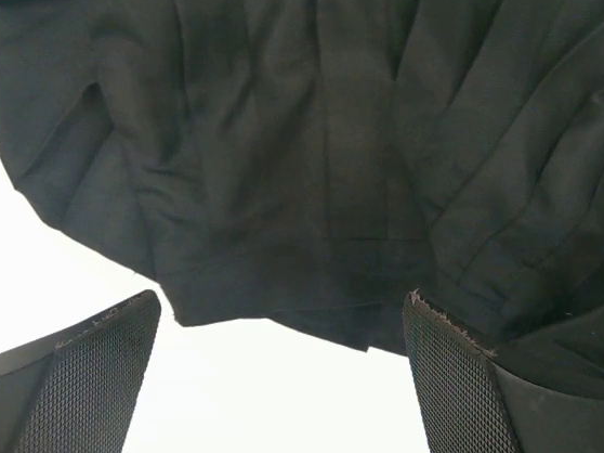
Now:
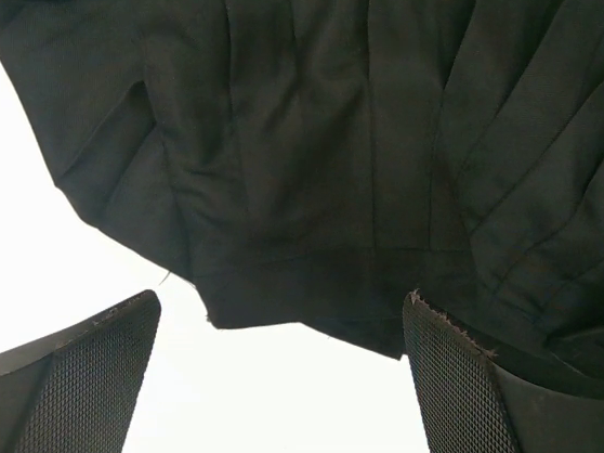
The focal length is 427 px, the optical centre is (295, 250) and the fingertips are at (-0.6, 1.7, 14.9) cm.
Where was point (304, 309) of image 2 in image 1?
[268, 303]
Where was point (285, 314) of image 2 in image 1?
[250, 310]
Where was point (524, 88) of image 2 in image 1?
[474, 79]
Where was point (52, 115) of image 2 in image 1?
[8, 118]
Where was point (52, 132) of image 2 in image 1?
[9, 135]
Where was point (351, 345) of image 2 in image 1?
[319, 339]
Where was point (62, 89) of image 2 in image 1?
[17, 92]
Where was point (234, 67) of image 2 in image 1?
[188, 67]
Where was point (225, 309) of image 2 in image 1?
[190, 306]
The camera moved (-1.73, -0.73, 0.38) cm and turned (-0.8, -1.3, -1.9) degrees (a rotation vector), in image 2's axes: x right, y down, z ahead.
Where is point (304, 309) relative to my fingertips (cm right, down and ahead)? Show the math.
In image 1: (268, 303)
Lens distortion: small
Without the rotation = (268, 303) rotated by (0.8, 1.3, 1.9) degrees = (276, 296)
Shift in x = 276 - 304 = -28 px
Pixels from centre = 276 - 295 = -19 px
Depth = (focal length * move right - pixels from centre * move ahead) / shift = (427 * (-1.73) - (-19) * 0.38) / (-28) = (-738.71 - (-7.22)) / (-28) = -731.49 / (-28) = 26.1 cm
Right of the camera = (x - centre x) * depth / focal length = (304 - 295) * 26.1 / 427 = 0.6 cm
Down from the camera = (y - centre y) * depth / focal length = (309 - 250) * 26.1 / 427 = 3.6 cm
From the fingertips = (right, down, depth) - fingertips = (0.6, 3.6, 26.1) - (-0.6, 1.7, 14.9) = (1.2, 1.9, 11.2) cm
Would the fingertips close on that exact spot? no
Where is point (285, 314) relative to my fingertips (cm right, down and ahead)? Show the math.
In image 1: (250, 310)
Lens distortion: small
Without the rotation = (250, 310) rotated by (0.8, 1.3, 1.9) degrees = (258, 302)
Shift in x = 258 - 285 = -27 px
Pixels from centre = 258 - 295 = -37 px
Depth = (focal length * move right - pixels from centre * move ahead) / shift = (427 * (-1.73) - (-37) * 0.38) / (-27) = (-738.71 - (-14.06)) / (-27) = -724.65 / (-27) = 26.8 cm
Right of the camera = (x - centre x) * depth / focal length = (285 - 295) * 26.8 / 427 = -0.6 cm
Down from the camera = (y - centre y) * depth / focal length = (314 - 250) * 26.8 / 427 = 4.0 cm
From the fingertips = (right, down, depth) - fingertips = (-0.6, 4.0, 26.8) - (-0.6, 1.7, 14.9) = (0.0, 2.3, 11.9) cm
Would the fingertips close on that exact spot? no
